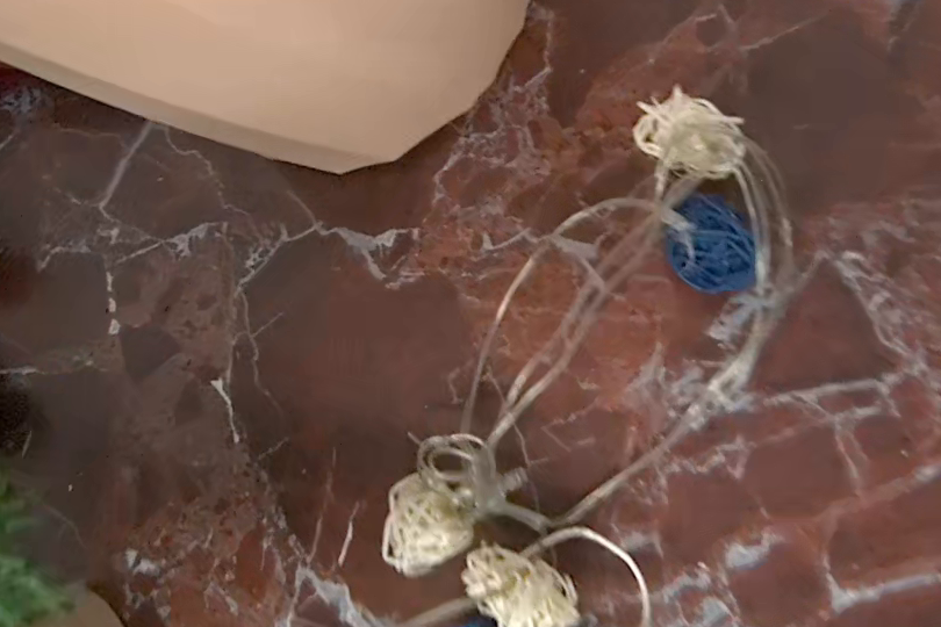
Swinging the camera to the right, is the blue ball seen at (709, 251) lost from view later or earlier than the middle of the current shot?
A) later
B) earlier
A)
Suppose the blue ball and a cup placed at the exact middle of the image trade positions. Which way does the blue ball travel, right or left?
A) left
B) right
A)
